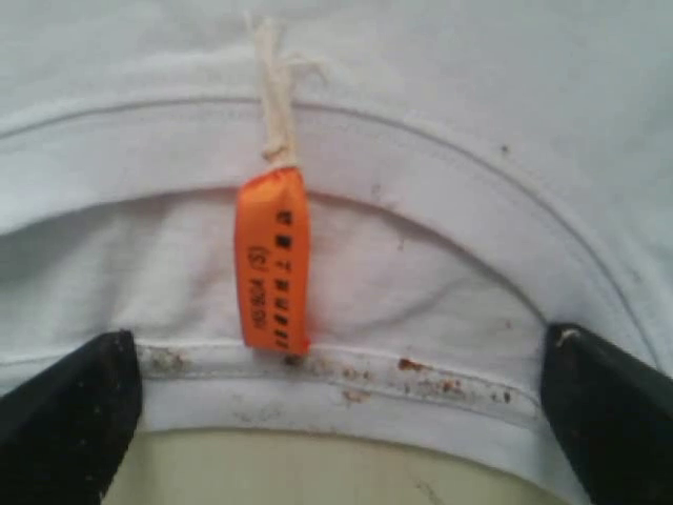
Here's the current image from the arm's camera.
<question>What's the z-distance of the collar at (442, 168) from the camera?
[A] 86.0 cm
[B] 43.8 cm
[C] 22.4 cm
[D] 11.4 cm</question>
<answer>[D]</answer>
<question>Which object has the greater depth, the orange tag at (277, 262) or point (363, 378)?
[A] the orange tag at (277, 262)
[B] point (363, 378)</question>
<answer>[B]</answer>
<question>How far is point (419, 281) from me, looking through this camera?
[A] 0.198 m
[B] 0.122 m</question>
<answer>[B]</answer>
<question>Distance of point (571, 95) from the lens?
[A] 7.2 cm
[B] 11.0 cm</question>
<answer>[B]</answer>
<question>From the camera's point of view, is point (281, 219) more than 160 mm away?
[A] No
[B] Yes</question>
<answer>[A]</answer>
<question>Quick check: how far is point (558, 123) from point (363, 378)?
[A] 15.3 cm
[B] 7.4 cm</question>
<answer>[B]</answer>
